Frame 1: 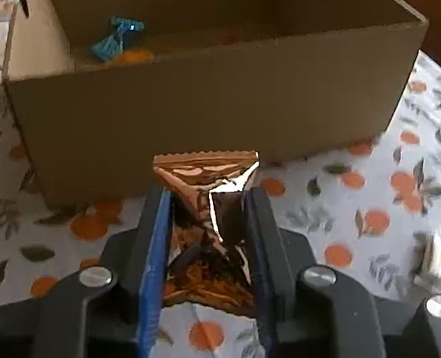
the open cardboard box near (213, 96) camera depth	24 cm
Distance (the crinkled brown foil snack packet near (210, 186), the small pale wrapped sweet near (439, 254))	22 cm
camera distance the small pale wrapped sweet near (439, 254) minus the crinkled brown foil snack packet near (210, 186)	13 cm
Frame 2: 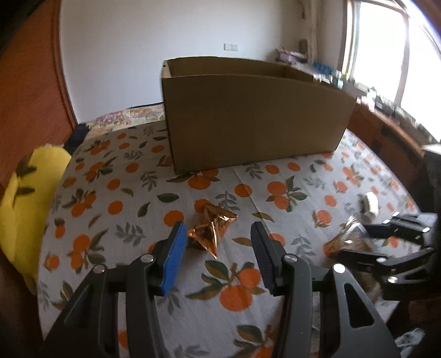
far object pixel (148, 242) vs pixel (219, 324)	pixel (148, 242)
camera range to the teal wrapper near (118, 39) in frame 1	40 cm
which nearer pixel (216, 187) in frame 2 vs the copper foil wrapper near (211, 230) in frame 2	the copper foil wrapper near (211, 230) in frame 2
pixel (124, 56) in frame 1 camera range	38 cm
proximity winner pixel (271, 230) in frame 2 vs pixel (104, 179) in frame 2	pixel (271, 230) in frame 2
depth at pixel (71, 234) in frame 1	27 cm
